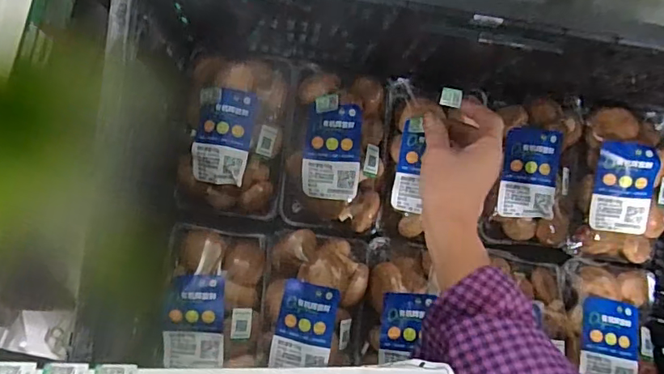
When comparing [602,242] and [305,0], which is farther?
[602,242]

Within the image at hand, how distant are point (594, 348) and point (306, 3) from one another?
0.47 m

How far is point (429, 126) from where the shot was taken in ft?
1.64

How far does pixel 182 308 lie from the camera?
494mm

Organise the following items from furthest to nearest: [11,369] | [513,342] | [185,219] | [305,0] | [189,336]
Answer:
[185,219] > [189,336] > [305,0] > [513,342] > [11,369]

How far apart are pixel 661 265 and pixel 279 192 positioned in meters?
0.46

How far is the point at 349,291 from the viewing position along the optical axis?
533 mm

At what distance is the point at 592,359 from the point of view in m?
0.56

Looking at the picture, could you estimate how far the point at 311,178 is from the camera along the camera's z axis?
1.722 ft

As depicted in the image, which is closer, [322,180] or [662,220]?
[322,180]

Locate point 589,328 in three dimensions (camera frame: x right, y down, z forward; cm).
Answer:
(28.7, 15.8, 57.3)

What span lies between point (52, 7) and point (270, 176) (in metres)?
0.26

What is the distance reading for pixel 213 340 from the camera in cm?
50.5

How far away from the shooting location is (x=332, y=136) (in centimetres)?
52.4

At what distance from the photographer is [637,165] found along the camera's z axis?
0.56 m

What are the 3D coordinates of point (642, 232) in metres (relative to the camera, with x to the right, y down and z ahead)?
(0.353, 0.052, 0.583)

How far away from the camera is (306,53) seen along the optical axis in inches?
21.18

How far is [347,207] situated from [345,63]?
0.497 feet

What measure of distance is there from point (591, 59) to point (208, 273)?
1.601 ft

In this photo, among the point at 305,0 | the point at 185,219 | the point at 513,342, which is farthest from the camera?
the point at 185,219

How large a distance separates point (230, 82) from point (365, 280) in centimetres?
25.0

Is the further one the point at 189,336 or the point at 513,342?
the point at 189,336

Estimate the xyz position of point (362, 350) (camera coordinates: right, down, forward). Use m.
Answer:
(0.034, 0.180, 0.566)
